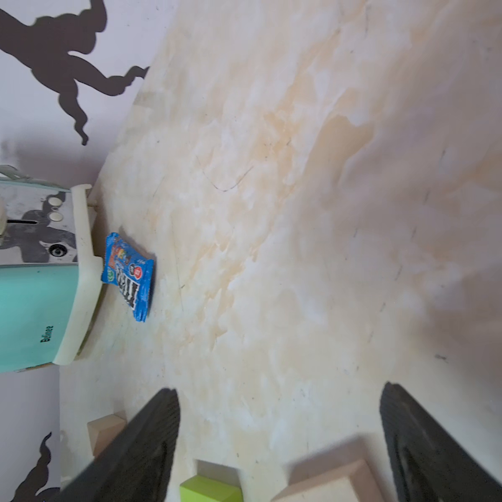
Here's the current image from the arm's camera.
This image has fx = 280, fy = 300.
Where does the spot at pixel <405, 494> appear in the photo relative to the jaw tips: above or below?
Below.
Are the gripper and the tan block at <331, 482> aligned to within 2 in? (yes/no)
No.
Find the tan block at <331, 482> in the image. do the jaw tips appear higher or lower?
Higher.
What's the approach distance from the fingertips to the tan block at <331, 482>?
Approx. 0.6 cm.
